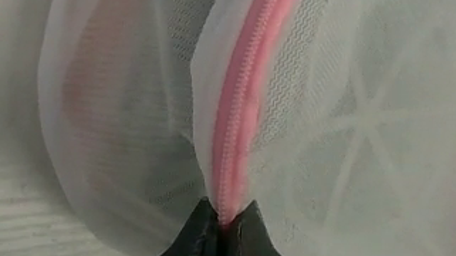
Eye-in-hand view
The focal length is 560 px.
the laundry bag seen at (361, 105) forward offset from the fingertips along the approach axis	0.04 metres
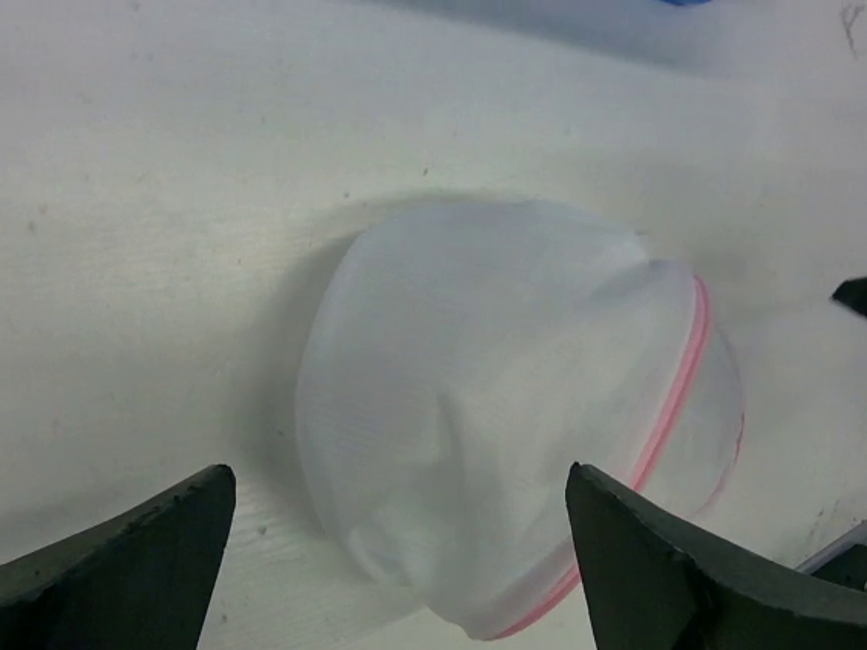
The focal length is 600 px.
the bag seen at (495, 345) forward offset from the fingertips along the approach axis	0.06 metres
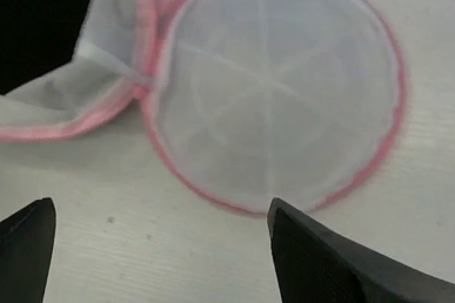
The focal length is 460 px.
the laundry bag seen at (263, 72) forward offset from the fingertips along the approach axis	0.15 metres
